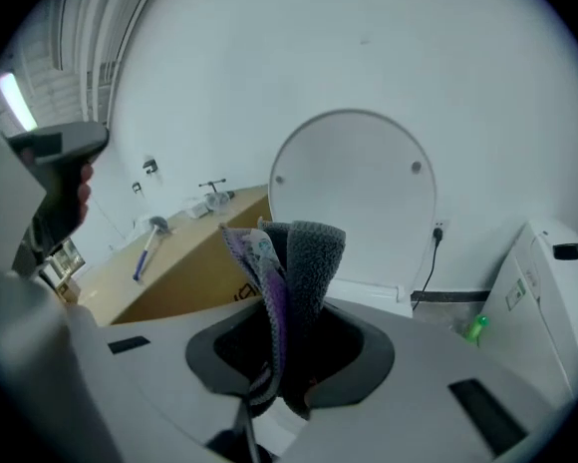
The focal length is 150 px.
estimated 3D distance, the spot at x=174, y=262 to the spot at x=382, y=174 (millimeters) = 445
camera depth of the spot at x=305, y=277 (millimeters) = 81
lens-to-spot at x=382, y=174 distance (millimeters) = 223
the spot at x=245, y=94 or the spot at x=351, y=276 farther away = spot at x=245, y=94
